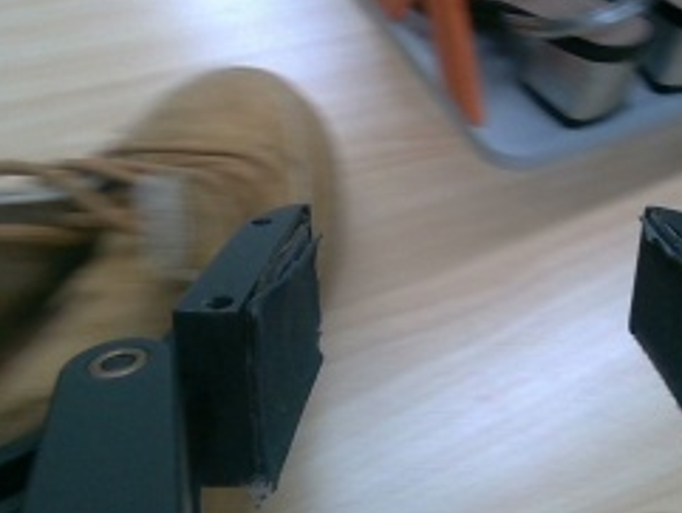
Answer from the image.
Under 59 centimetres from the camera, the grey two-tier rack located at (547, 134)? Yep
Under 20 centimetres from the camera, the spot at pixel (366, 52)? Nope
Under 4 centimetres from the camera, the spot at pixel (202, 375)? Nope
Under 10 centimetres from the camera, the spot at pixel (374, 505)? Nope
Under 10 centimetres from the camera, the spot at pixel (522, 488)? Nope
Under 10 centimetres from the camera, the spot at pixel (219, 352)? Yep
